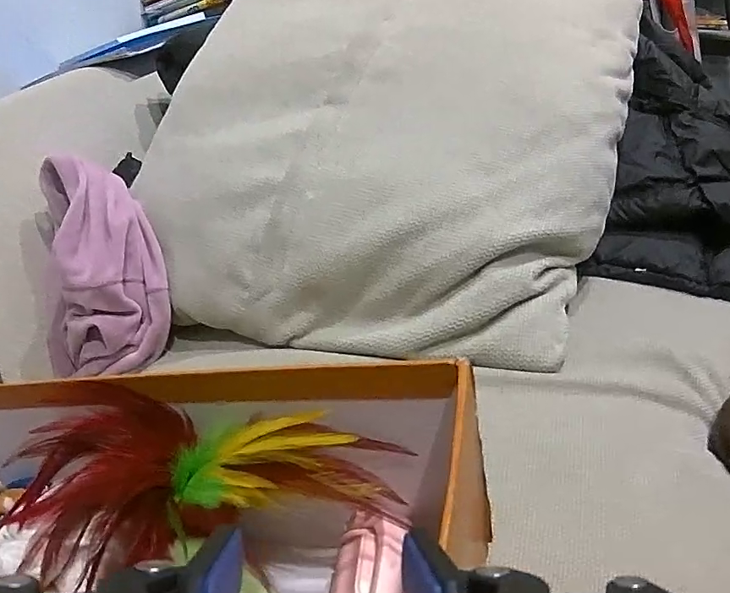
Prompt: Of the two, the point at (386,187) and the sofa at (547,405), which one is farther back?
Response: The point at (386,187).

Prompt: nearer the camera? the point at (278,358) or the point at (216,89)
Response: The point at (278,358).

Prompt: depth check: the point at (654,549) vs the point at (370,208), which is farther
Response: The point at (370,208).

